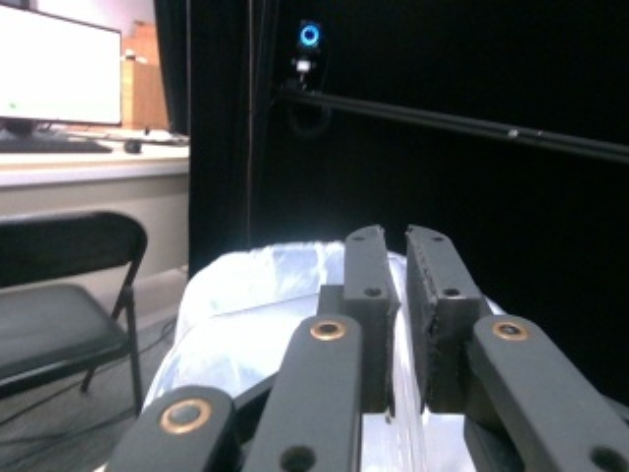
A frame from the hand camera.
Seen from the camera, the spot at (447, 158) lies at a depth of 1.3 meters.
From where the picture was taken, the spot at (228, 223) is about 1.8 meters away.
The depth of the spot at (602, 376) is 1.2 meters.
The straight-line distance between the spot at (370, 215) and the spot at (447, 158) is 0.3 meters.
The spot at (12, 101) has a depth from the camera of 1.6 meters.
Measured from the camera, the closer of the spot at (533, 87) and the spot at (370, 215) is the spot at (533, 87).
